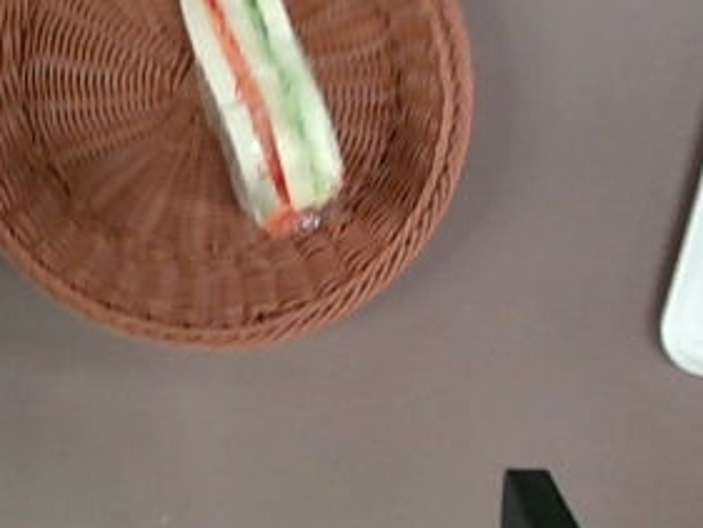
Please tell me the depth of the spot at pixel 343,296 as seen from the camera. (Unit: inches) 21.9 inches or so.
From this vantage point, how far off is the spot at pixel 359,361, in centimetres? The depth is 63.6 centimetres.
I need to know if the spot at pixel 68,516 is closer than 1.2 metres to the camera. yes
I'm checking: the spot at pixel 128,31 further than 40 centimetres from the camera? yes
